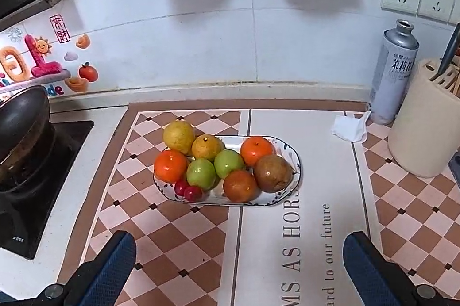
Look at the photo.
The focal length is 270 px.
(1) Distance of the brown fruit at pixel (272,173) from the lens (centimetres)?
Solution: It's 43.7 cm away.
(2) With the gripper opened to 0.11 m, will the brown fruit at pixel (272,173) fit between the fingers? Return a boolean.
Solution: True
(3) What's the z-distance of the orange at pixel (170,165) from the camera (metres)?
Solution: I'd estimate 0.473 m.
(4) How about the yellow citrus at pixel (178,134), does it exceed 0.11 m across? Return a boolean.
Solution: False
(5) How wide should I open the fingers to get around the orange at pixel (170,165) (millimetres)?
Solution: It measures about 60 mm.
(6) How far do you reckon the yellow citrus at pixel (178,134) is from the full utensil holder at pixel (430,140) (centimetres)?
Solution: My estimate is 46.5 cm.
